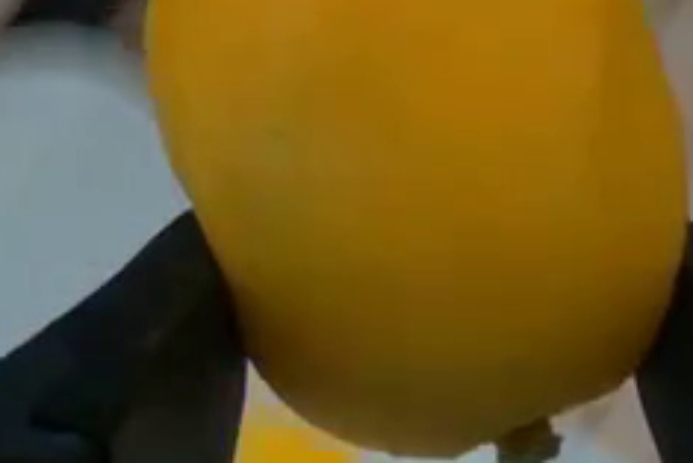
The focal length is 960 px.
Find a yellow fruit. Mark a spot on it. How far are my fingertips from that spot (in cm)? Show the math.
Where the fingertips would meet: pixel (456, 262), depth ≈ 11.0 cm
Yellow fruit: pixel (414, 98), depth ≈ 8.3 cm
Forward = object depth - fingertip depth = 8.3 - 11.0 = -2.7 cm
Right of the fingertips ≈ -0.6 cm
Down from the fingertips ≈ -1.9 cm
Total distance = √(forward² + right² + down²) = √((-2.7)² + (-0.6)² + (-1.9)²) = 3.4 cm
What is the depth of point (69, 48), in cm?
26.1
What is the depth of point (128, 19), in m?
0.26
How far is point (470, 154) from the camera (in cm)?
8.3
